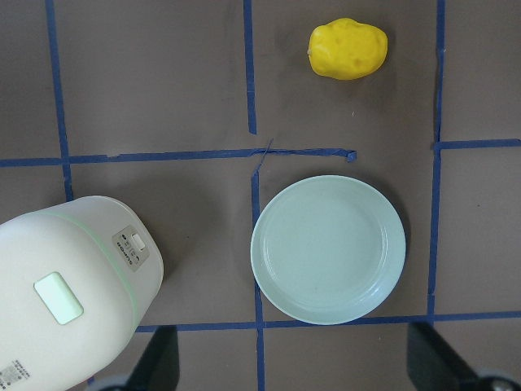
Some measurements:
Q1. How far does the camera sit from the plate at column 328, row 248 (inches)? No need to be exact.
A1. 20

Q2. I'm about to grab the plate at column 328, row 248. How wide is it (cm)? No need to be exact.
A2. 20

